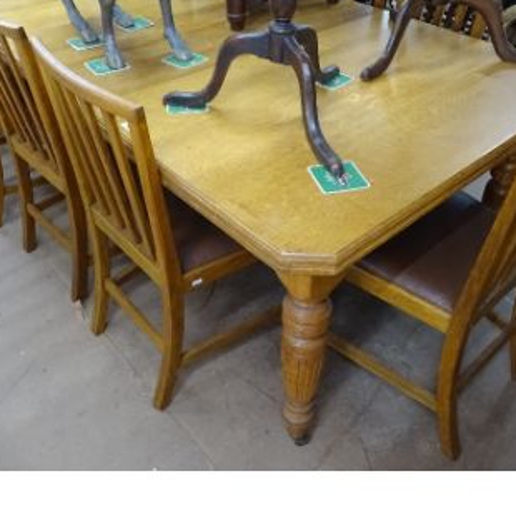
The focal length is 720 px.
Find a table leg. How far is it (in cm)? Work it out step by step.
Position in the image: (303, 347)
Edges: (297, 443), (310, 275)
Apparent span = √((310 − 297)² + (443 − 275)²) = 169 px
Actual span ≈ 43.9 cm
Depth = focal length × actual span / apparent span = 720 × 43.9 / 169 = 187.0 cm
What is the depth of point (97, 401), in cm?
235.5
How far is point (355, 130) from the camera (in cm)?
197.7
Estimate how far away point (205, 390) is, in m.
2.392
